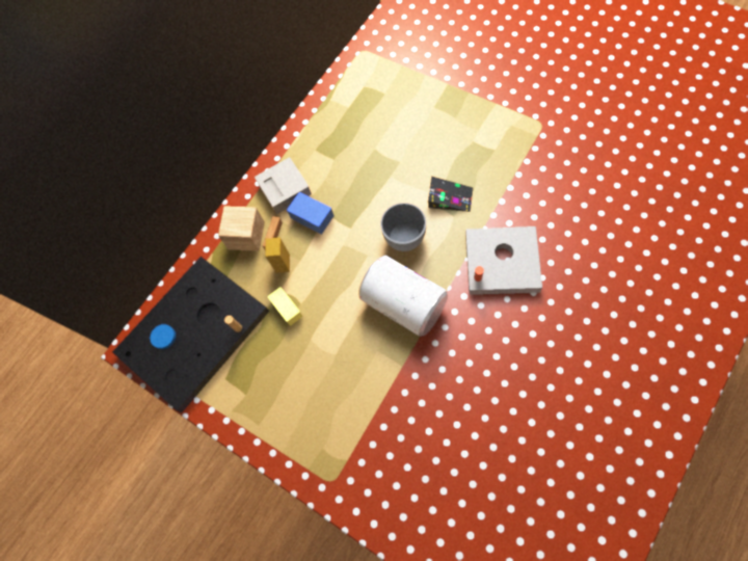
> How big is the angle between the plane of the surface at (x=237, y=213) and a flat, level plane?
approximately 0 degrees
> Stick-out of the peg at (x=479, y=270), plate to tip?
approximately 1 in
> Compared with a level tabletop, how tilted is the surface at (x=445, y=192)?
approximately 20 degrees
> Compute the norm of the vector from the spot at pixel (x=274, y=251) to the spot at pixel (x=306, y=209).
approximately 4 in
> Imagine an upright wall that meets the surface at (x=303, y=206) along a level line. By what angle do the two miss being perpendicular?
approximately 0 degrees
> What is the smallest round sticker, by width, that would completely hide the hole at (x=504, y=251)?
approximately 1 in
